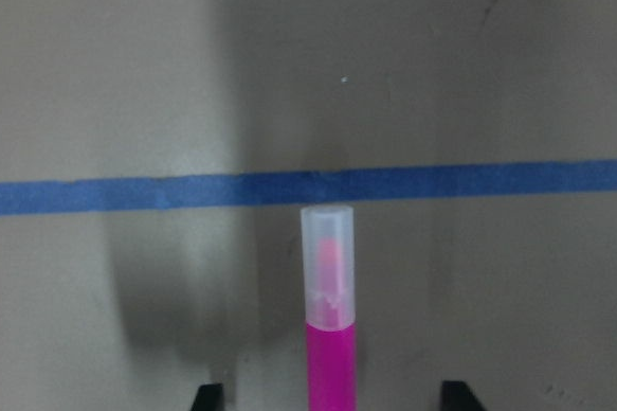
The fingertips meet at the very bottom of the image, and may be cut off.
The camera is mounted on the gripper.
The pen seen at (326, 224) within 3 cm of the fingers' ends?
nope
